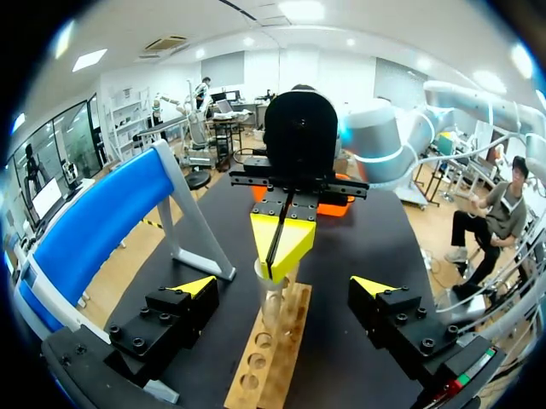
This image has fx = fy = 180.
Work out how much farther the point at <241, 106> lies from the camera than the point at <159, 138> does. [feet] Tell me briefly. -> Roughly 7.6 feet farther from the camera.
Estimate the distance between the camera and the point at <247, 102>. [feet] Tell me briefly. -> The depth is 15.2 feet.
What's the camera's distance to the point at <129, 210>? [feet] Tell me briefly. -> Roughly 0.5 feet.
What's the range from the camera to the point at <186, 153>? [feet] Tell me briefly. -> It's roughly 8.8 feet from the lens.
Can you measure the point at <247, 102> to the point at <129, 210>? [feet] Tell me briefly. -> The distance is about 18.5 feet.
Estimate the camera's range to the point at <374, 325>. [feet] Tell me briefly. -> Roughly 0.2 feet from the viewpoint.
